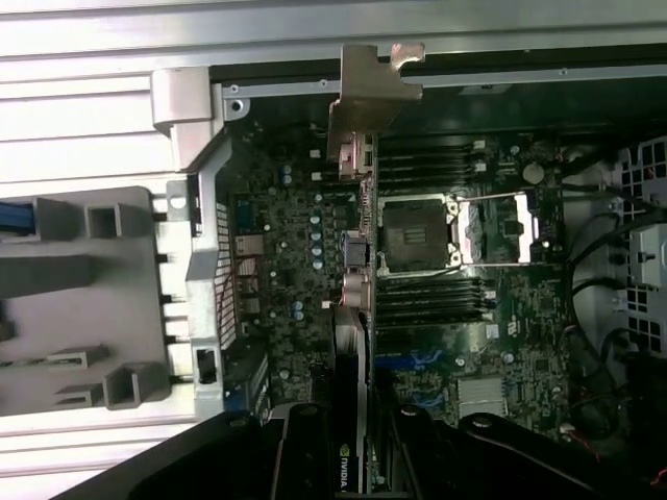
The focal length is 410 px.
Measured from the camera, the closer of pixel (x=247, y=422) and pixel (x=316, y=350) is pixel (x=247, y=422).
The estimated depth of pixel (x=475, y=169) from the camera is thirty-seven centimetres.
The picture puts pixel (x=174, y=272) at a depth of forty centimetres.
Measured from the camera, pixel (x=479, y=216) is thirty-eight centimetres away.
